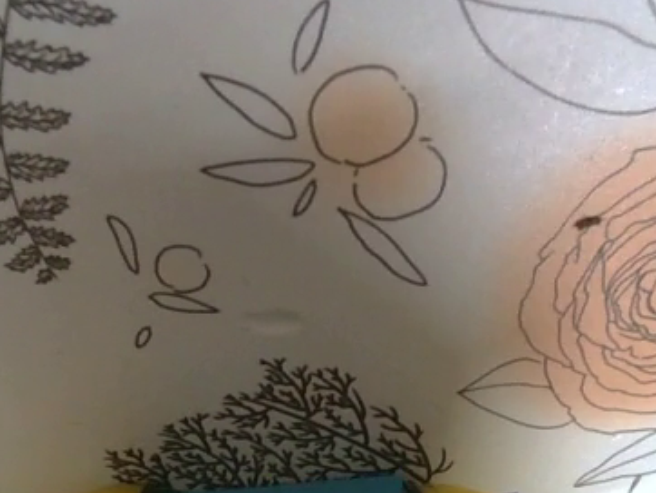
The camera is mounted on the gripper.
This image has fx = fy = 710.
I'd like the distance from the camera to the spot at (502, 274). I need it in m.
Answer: The depth is 0.080 m.
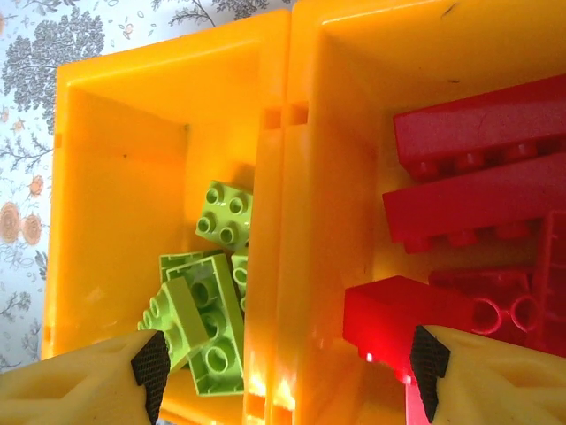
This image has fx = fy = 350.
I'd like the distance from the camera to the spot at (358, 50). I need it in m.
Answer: The depth is 0.108 m.
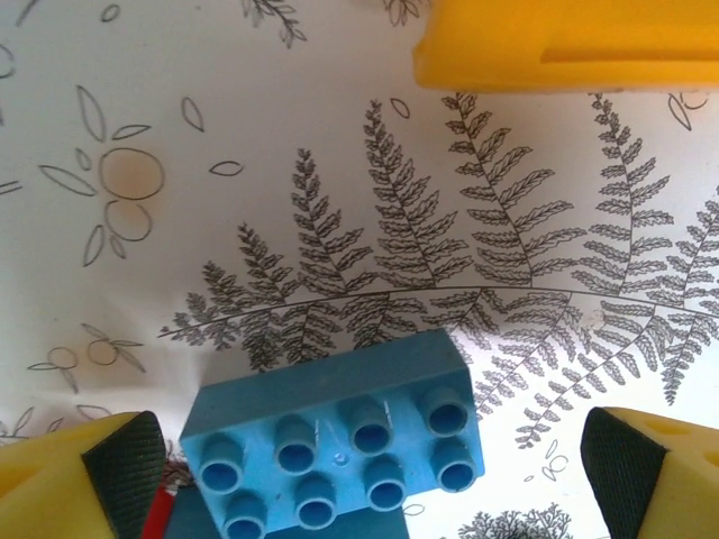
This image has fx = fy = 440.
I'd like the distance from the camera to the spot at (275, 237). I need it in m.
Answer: The depth is 0.099 m.
